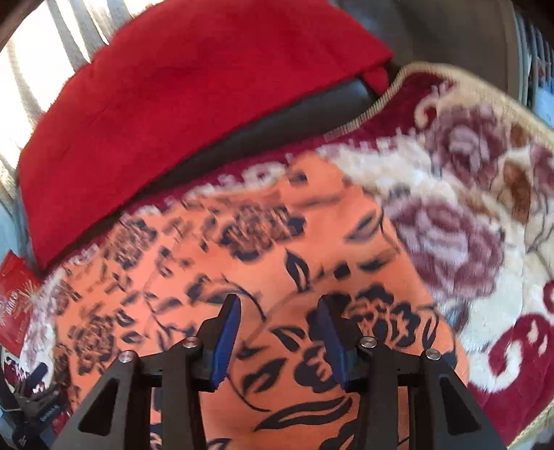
From the camera's viewpoint, is the surface at (424,365) closer in than the surface at (134,129)? Return a boolean. True
From the camera's viewpoint, is the surface at (286,190) closer in than the surface at (140,138)? Return a boolean. True
From the camera's viewpoint, is the surface at (389,373) closer in than the surface at (140,281)? Return a boolean. True
At what distance from the camera does the surface at (250,324) appear? (in cm) Reply in plain English. Roughly 13.2 cm.
Find the real distance, not the image one, between the surface at (140,138) and the surface at (389,373). (in cm) Reply in plain English. Looks like 52.9 cm.
distance the surface at (286,190) and the surface at (424,365)
(in cm) Reply in plain English. My estimate is 19.2 cm.
